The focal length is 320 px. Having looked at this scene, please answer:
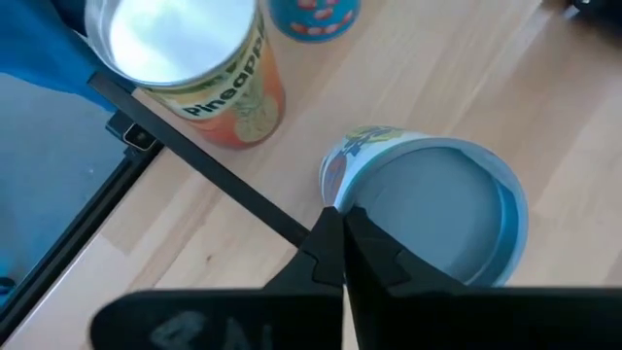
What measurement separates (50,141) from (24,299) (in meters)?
1.121

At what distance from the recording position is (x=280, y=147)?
210 millimetres

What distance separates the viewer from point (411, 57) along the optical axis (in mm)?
217

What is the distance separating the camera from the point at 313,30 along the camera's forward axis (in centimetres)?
21.4

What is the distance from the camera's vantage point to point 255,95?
0.519 feet

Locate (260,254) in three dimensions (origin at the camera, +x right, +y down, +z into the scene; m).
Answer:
(-0.053, 0.088, 0.342)

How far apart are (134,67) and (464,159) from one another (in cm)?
12.8

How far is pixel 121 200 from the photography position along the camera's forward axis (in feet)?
1.195

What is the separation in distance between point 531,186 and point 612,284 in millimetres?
120

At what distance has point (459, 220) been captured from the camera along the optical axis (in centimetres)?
11.9

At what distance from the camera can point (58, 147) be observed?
118.9 centimetres

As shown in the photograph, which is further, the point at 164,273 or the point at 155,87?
the point at 164,273

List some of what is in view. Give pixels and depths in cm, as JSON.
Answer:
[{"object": "orange pineapple can", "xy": [194, 79], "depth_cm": 11.7}, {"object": "black bar", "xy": [219, 180], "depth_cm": 17.6}]

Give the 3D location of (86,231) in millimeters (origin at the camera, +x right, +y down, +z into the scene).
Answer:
(-258, 67, 358)

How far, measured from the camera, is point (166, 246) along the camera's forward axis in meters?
0.350

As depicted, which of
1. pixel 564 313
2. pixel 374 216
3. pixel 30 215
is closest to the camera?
pixel 564 313

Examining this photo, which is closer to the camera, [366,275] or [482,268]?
[366,275]

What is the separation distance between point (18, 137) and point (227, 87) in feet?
5.033
